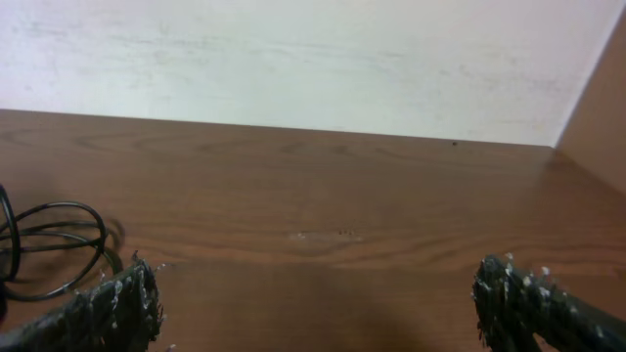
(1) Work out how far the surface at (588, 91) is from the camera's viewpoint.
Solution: 55.8 centimeters
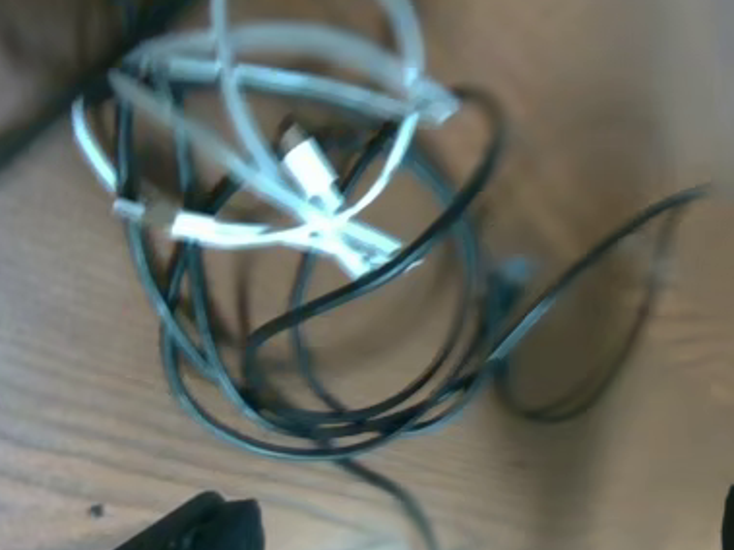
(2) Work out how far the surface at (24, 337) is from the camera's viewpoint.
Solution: 20.6 centimeters
